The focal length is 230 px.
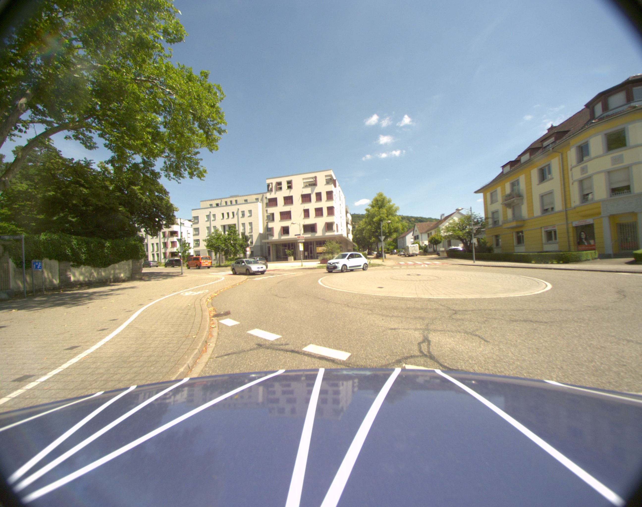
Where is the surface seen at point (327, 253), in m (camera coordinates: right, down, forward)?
(0.73, -0.33, 33.37)

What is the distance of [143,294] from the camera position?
443 inches

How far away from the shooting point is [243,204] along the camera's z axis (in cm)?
5248

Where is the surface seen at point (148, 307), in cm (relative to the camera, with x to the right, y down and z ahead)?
(-607, 181, 787)

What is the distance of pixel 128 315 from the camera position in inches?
269

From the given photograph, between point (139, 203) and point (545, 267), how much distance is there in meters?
34.3

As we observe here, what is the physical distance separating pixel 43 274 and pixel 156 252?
5715cm

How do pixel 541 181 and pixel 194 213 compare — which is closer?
pixel 541 181

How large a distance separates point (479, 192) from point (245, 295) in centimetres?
4067

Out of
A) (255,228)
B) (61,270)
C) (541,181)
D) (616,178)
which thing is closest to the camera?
(61,270)

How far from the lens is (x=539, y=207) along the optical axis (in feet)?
81.6

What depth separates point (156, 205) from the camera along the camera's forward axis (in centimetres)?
2213

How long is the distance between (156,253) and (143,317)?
226 ft

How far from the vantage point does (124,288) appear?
14.2m

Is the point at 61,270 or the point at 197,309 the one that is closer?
the point at 197,309

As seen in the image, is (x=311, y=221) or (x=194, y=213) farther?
(x=194, y=213)

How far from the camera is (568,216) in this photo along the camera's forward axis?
70.1 ft

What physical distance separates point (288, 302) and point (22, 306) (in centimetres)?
1169

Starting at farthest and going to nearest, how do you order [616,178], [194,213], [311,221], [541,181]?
[194,213] → [311,221] → [541,181] → [616,178]

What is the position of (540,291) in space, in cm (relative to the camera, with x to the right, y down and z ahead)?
(780, 127, 806)

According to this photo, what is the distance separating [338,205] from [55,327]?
4411 cm

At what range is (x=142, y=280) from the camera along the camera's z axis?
18.1 m

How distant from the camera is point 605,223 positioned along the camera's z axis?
1787cm
